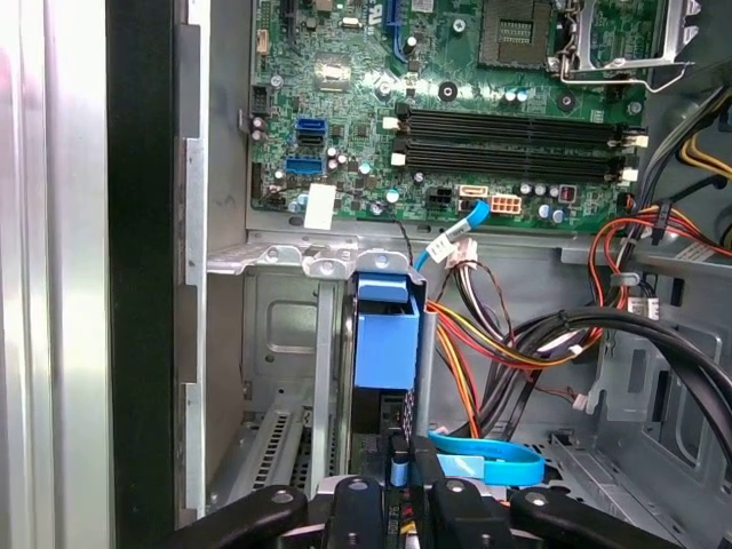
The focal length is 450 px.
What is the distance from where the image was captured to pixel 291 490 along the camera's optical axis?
10.6cm

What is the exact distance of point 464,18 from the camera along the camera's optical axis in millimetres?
276

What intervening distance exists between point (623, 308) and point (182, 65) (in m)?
0.27

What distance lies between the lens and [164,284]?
0.14m

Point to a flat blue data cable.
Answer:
(493, 462)

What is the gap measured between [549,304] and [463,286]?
0.07 m

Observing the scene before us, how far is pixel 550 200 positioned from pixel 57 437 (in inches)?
15.17

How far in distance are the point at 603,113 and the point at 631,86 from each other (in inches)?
0.86

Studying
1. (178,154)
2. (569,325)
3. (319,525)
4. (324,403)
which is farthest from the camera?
(569,325)

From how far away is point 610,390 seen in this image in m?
0.27

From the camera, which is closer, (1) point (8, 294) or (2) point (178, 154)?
(2) point (178, 154)

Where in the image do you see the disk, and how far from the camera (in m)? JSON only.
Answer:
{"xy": [384, 342], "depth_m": 0.158}

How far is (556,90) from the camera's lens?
0.28 metres

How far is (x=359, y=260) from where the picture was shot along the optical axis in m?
0.15

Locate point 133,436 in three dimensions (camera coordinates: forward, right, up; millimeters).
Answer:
(142, -74, -50)

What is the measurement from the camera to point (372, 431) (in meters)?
0.17

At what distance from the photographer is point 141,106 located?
0.13m

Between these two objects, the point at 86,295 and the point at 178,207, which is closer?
the point at 178,207

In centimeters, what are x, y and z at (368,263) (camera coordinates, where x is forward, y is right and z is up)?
(15.2, 0.1, 0.6)
